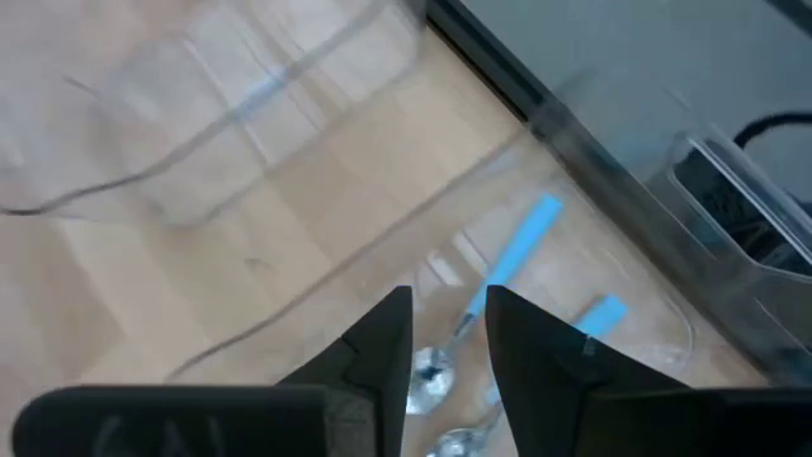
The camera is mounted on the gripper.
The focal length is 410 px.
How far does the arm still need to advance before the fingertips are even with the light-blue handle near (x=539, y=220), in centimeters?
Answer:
About 15.3 centimeters.
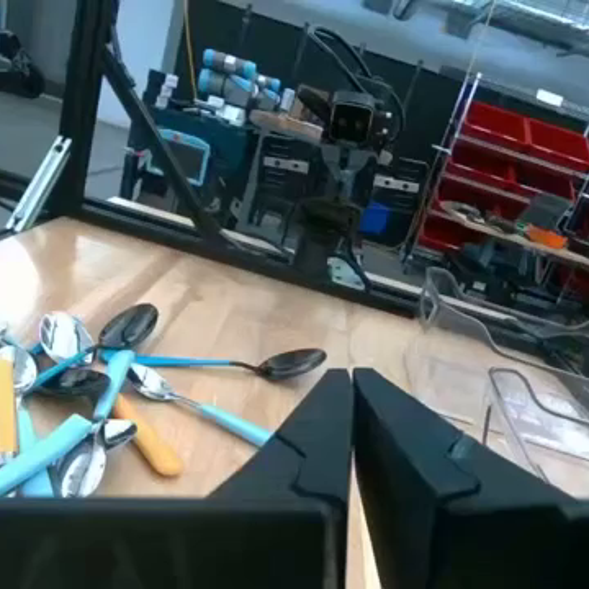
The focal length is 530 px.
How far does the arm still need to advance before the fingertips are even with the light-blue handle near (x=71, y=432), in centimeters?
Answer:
About 16.4 centimeters.
